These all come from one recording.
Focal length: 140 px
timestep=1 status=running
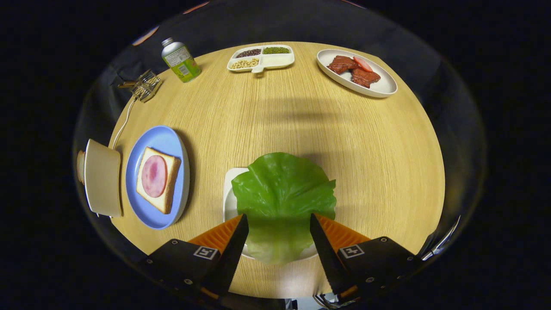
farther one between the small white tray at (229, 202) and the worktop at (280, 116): the worktop
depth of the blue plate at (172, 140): 18.9 centimeters
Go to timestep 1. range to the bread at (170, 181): 17.3 centimeters
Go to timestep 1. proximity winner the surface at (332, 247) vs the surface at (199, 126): the surface at (332, 247)
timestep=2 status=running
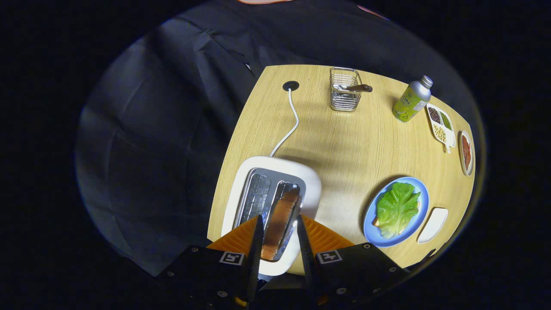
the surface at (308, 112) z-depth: 37.3 centimeters
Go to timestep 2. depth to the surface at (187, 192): 54.1 centimeters
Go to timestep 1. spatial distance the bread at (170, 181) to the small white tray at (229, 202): 11.2 centimeters
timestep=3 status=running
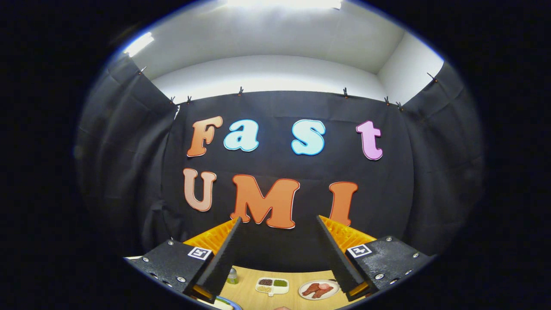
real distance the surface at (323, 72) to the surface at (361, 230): 200.3 centimeters
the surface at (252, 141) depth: 82.3 centimeters
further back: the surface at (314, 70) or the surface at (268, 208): the surface at (314, 70)
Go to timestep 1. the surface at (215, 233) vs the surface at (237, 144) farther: the surface at (237, 144)
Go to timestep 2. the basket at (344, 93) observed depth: 25.2 centimeters
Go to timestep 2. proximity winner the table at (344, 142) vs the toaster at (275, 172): the toaster
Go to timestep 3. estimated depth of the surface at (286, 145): 79.3 centimeters
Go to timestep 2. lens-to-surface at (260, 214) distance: 19.1 centimeters
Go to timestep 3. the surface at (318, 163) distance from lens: 73.9 centimeters
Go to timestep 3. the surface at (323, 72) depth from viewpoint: 146.7 centimeters
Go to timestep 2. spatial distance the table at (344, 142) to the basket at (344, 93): 13.8 centimeters
